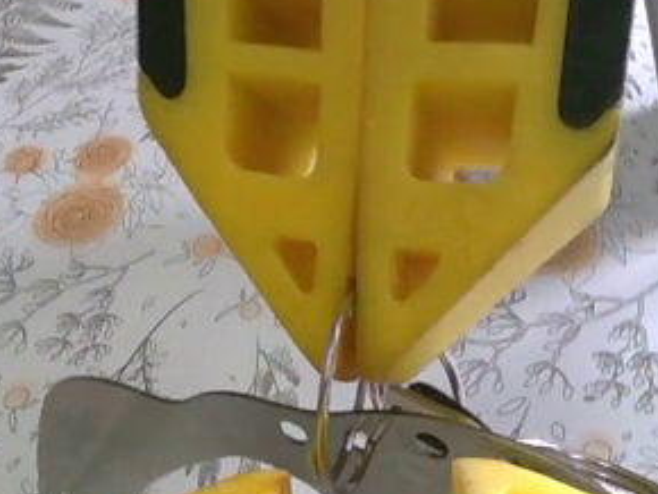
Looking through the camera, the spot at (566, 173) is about 8.4 centimeters away.
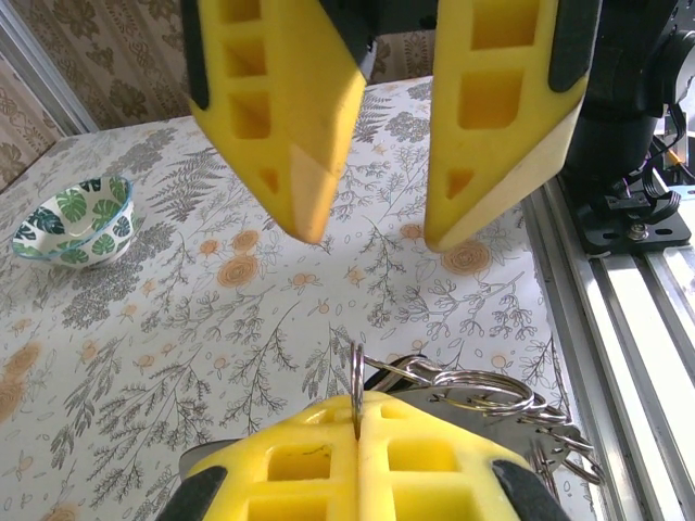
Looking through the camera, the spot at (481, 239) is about 35.1 centimeters away.
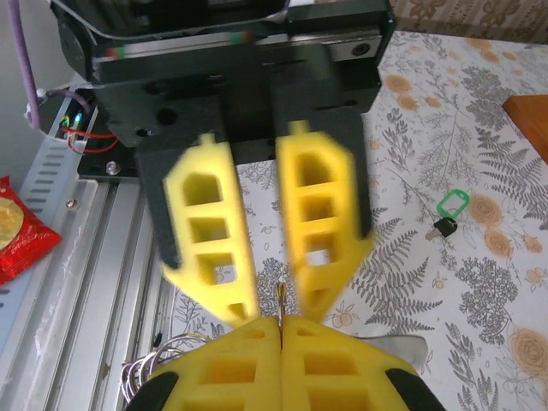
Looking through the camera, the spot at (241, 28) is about 11.2 centimeters away.
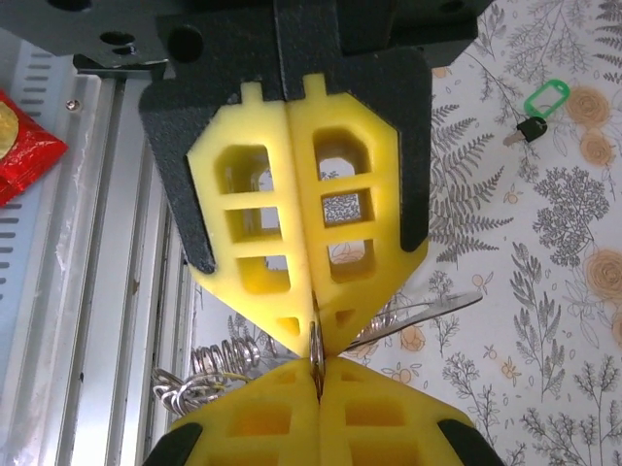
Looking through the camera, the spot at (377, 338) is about 26.0 centimeters away.
